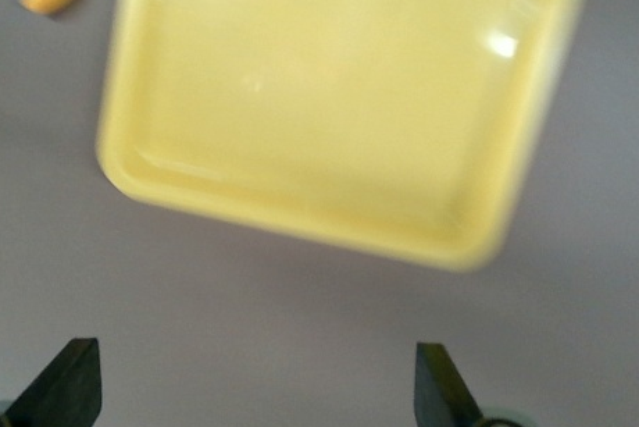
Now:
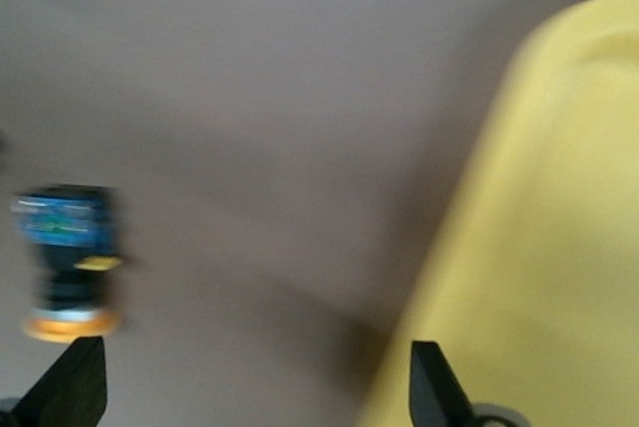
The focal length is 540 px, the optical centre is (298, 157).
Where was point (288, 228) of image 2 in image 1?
[49, 28]
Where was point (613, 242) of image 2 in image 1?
[225, 5]
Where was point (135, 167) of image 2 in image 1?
out of view
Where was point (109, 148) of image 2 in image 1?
out of view
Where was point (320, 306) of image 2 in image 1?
[76, 74]
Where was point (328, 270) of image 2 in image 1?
[77, 50]
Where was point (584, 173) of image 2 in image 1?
out of view
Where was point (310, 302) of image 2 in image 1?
[70, 73]
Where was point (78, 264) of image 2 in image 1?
out of view
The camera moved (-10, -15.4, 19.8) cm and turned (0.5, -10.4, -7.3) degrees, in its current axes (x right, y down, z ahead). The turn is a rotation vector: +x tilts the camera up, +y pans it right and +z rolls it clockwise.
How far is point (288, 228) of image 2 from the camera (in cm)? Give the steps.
Same point in image 1: (49, 28)
Lens distortion: small
Without the rotation = (49, 28) rotated by (-0.5, 10.4, 7.3) degrees = (176, 18)
Parallax in y = 18 - 228 = -210 px
Pixels from centre = 18 - 157 = -139 px
Depth = (focal length * move down - pixels from centre * move ahead) / parallax = (540 * (-15.4) - (-139) * 19.8) / (-210) = (-8316 - (-2752.2)) / (-210) = -5563.8 / (-210) = 26.5 cm
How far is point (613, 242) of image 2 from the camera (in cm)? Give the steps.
Same point in image 1: (225, 5)
Lens distortion: small
Without the rotation = (225, 5) rotated by (-0.5, 10.4, 7.3) degrees = (343, 9)
Parallax in x = 343 - 613 = -270 px
Pixels from centre = 343 - 298 = 45 px
Depth = (focal length * move right - pixels from centre * move ahead) / parallax = (540 * (-10) - 45 * 19.8) / (-270) = (-5400 - 891) / (-270) = -6291 / (-270) = 23.3 cm
